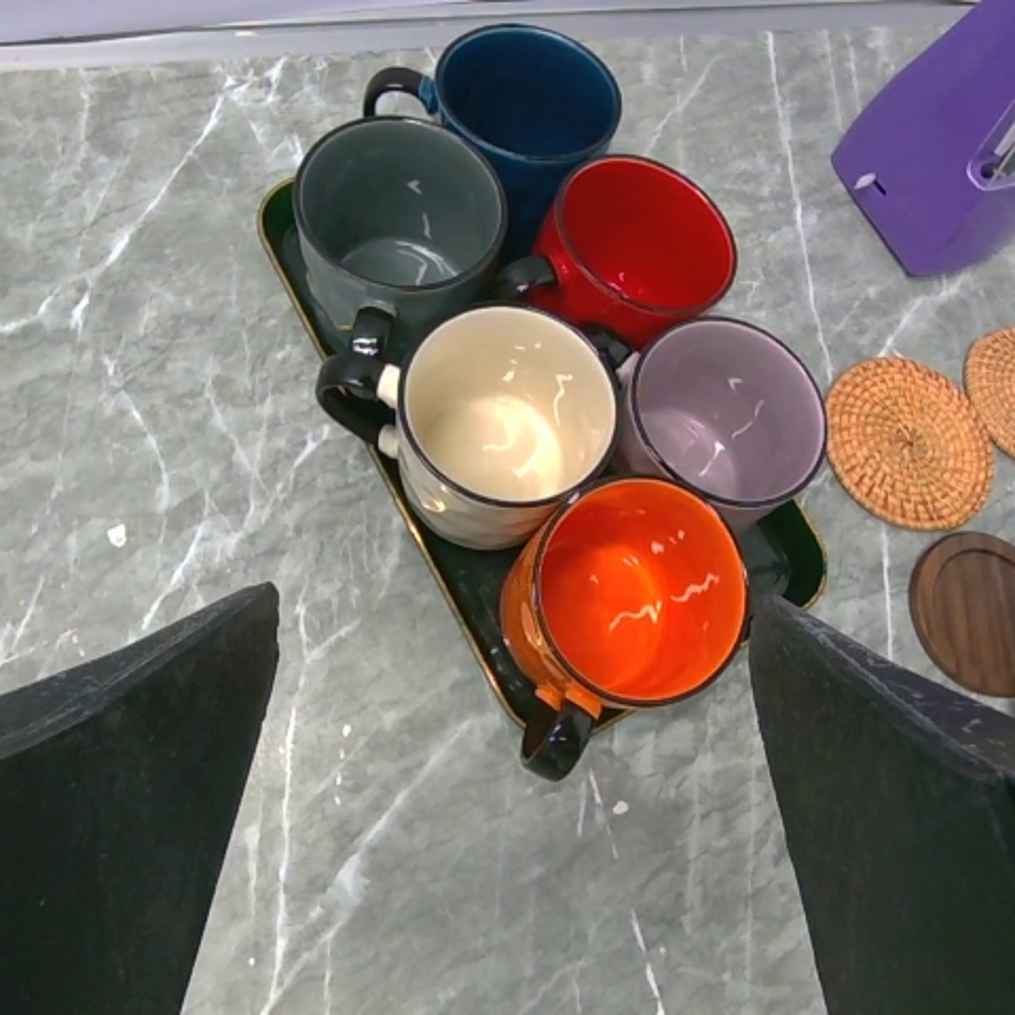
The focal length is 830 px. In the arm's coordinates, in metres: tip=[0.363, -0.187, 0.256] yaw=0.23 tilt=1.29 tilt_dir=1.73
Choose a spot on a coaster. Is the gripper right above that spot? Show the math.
Coaster: at (912, 455)
Spot straight below the gripper: (413, 755)
Gap right in the image ≈ 0.268 m
Gap up in the image ≈ 0.170 m
Image right, in the arm's axes = (cos(yaw), sin(yaw)) = (cos(0.23), sin(0.23)) = (0.974, 0.228)
Image up, in the arm's axes = (-sin(yaw), cos(yaw)) = (-0.228, 0.974)
Move = gap right × image right + gap up × image up = 0.268 × (0.974, 0.228) + 0.170 × (-0.228, 0.974) = (0.222, 0.227) m
Target = tip + move = (0.363, -0.187) + (0.222, 0.227) = (0.585, 0.040) m
Length of the move = √(0.222² + 0.227²) = 0.318 m
Lined up (within 0.02 m)? 0.318 ≥ 0.02, so no
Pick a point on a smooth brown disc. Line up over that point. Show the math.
Smooth brown disc: at (982, 603)
Spot straight below the gripper: (413, 755)
Gap right in the image ≈ 0.298 m
Gap up in the image ≈ 0.086 m
Image right, in the arm's axes = (cos(yaw), sin(yaw)) = (cos(0.23), sin(0.23)) = (0.974, 0.228)
Image up, in the arm's axes = (-sin(yaw), cos(yaw)) = (-0.228, 0.974)
Move = gap right × image right + gap up × image up = 0.298 × (0.974, 0.228) + 0.086 × (-0.228, 0.974) = (0.271, 0.152) m
Target = tip + move = (0.363, -0.187) + (0.271, 0.152) = (0.634, -0.035) m
Length of the move = √(0.271² + 0.152²) = 0.311 m
Lined up before moving (within 0.02 m)? 0.311 ≥ 0.02, so no
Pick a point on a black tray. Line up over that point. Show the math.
Black tray: at (785, 550)
Spot straight below the gripper: (413, 755)
Gap right in the image ≈ 0.183 m
Gap up in the image ≈ 0.106 m
Image right, in the arm's axes = (cos(yaw), sin(yaw)) = (cos(0.23), sin(0.23)) = (0.974, 0.228)
Image up, in the arm's axes = (-sin(yaw), cos(yaw)) = (-0.228, 0.974)
Move = gap right × image right + gap up × image up = 0.183 × (0.974, 0.228) + 0.106 × (-0.228, 0.974) = (0.154, 0.145) m
Target = tip + move = (0.363, -0.187) + (0.154, 0.145) = (0.517, -0.042) m
Length of the move = √(0.154² + 0.145²) = 0.212 m
Lined up before moving (within 0.02 m)? 0.212 ≥ 0.02, so no
